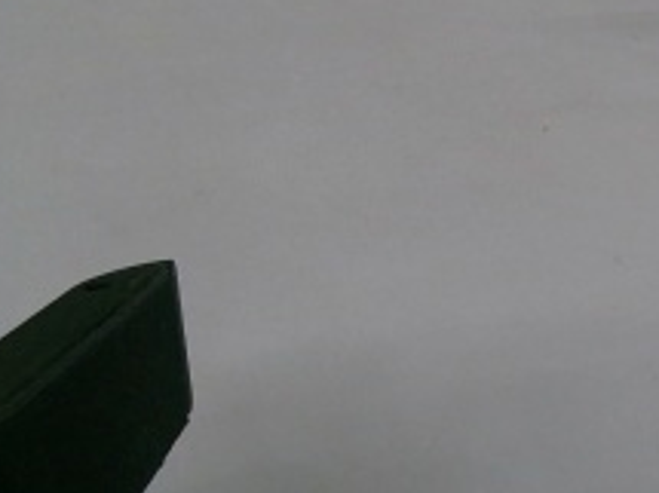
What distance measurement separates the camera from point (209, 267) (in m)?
0.205

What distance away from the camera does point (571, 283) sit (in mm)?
201

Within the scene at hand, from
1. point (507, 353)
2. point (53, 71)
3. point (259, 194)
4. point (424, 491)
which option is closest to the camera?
point (424, 491)

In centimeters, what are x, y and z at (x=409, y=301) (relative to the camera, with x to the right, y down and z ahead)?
(2.4, 1.6, 19.6)

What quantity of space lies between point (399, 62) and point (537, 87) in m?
0.057

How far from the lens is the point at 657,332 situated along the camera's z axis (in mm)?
189

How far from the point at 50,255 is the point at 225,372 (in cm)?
6.4

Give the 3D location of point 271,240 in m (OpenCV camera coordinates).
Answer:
(-0.017, -0.002, 0.212)

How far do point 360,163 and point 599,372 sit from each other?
0.107 m

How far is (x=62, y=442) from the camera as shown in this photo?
0.236ft

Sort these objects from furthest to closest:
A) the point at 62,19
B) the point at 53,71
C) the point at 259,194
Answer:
1. the point at 62,19
2. the point at 53,71
3. the point at 259,194

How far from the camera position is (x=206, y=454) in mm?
167

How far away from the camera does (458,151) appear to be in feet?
0.786

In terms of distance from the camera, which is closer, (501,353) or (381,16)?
(501,353)

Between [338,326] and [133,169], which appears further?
[133,169]

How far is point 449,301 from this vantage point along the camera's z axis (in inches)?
7.72

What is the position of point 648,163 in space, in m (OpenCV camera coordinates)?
(0.120, -0.032, 0.237)

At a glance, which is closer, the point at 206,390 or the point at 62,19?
the point at 206,390

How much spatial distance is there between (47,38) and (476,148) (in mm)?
165

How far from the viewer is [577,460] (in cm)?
16.3

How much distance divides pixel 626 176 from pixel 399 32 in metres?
0.115

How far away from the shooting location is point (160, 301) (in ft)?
0.294

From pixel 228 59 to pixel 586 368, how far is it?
177 millimetres
